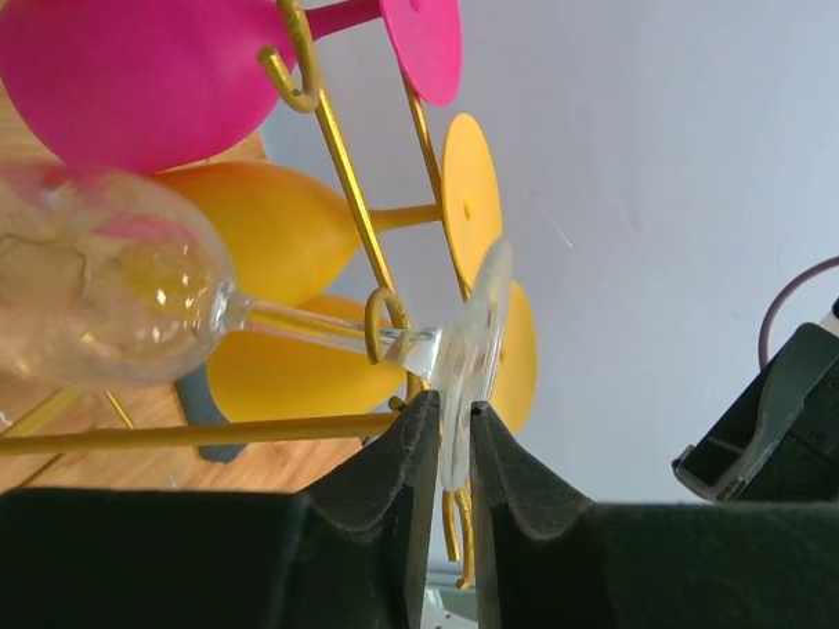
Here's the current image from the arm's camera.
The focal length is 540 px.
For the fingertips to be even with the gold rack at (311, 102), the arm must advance 3.8 centimeters.
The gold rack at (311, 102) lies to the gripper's left.
